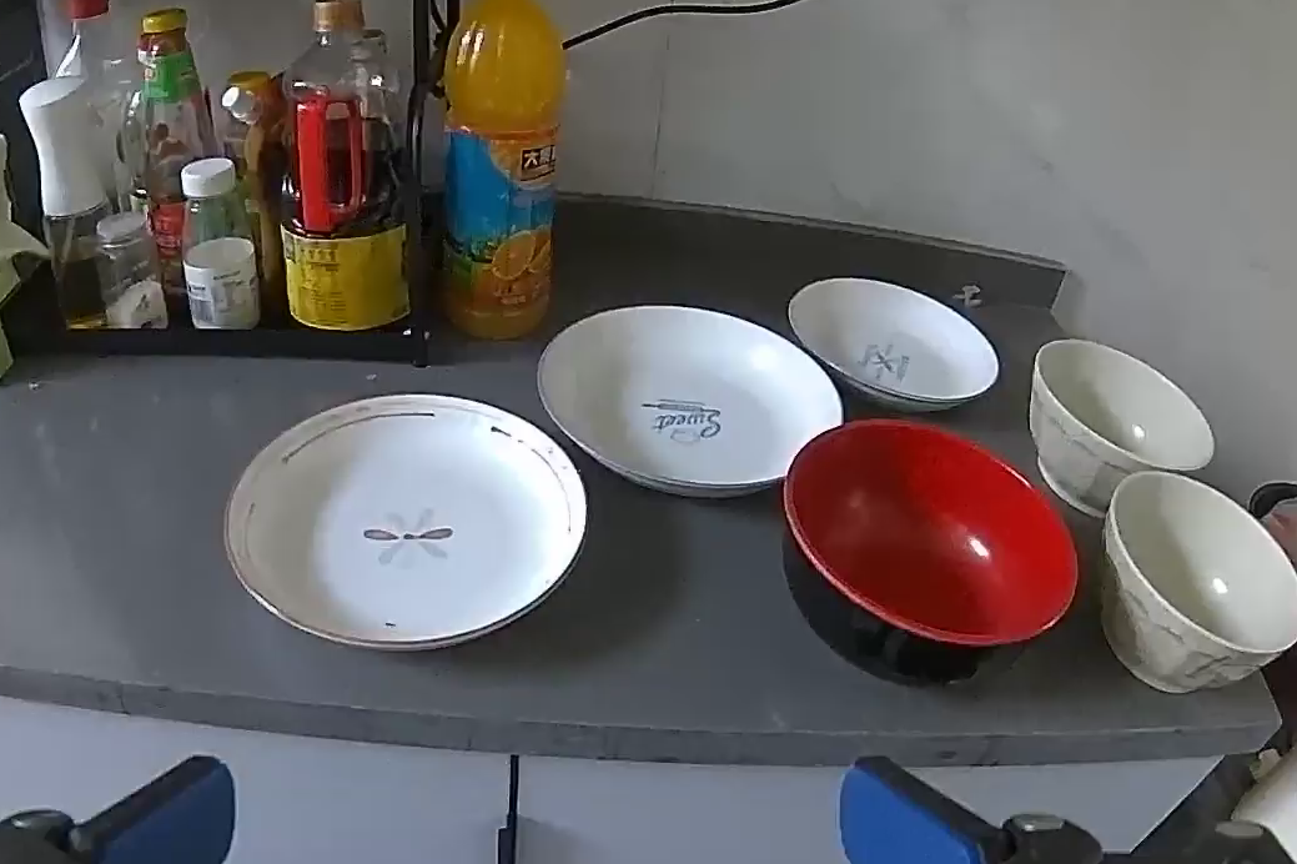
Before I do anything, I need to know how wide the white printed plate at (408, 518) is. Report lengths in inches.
7.8 in
